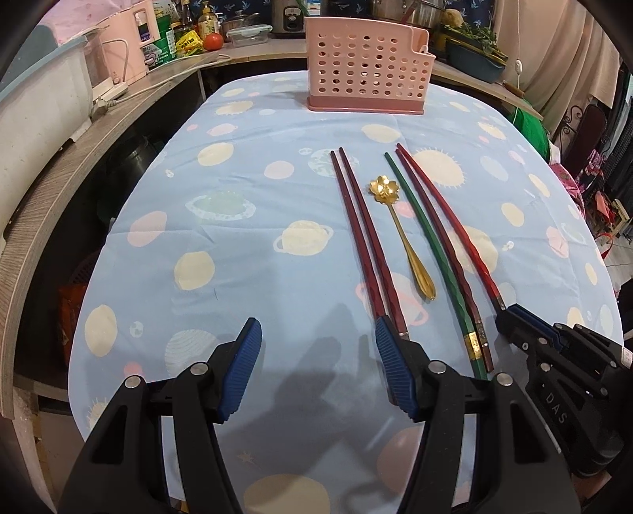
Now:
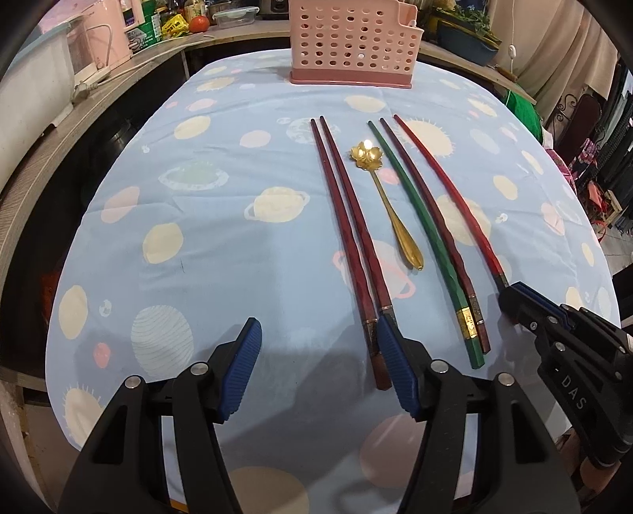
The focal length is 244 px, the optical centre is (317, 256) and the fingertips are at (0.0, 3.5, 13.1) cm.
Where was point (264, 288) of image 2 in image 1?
[294, 316]
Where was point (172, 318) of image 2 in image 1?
[206, 341]
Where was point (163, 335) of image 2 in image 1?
[196, 356]
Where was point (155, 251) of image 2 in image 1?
[187, 278]
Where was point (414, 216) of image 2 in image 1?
[428, 248]
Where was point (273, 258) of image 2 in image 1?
[302, 289]
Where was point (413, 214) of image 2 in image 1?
[427, 246]
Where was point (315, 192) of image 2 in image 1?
[338, 227]
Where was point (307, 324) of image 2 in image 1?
[332, 348]
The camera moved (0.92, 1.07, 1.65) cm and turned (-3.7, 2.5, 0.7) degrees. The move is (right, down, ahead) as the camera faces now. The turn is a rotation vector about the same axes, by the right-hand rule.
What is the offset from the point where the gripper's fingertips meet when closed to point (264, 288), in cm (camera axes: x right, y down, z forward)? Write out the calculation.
Match in image 1: (294, 316)
Lens distortion: small
With the camera's turn undone = (294, 316) rotated by (3.7, -2.5, -0.7) degrees = (284, 300)
Disparity in x = 284 − 264 = 20 px
Pixels from centre = 284 − 317 = -33 px
Depth = (focal length × move right − pixels from centre × move ahead) / disparity = (244 × 0.92 − (-33) × 1.65) / 20 = (224.48 − (-54.45)) / 20 = 278.93 / 20 = 13.9 cm
Right of the camera = (x − centre x) × depth / focal length = (264 − 317) × 13.9 / 244 = -3.0 cm
Down from the camera = (y − centre y) × depth / focal length = (288 − 256) × 13.9 / 244 = 1.8 cm
Offset = (right, down, depth) − fingertips = (-3.0, 1.8, 13.9) − (0.0, 3.5, 13.1) = (-3.0, -1.7, 0.8) cm
Is that point where the fingertips would close? maybe
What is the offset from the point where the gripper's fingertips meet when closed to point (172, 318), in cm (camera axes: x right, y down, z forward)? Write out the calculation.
Match in image 1: (206, 341)
Lens distortion: too large to triangulate
Estimated depth ≈ 12.5 cm
Right of the camera ≈ -8.8 cm
Down from the camera ≈ 3.7 cm
Offset = (right, down, depth) − fingertips = (-8.8, 3.7, 12.5) − (0.0, 3.5, 13.1) = (-8.8, 0.2, -0.6) cm
Is that point where the fingertips would close? no
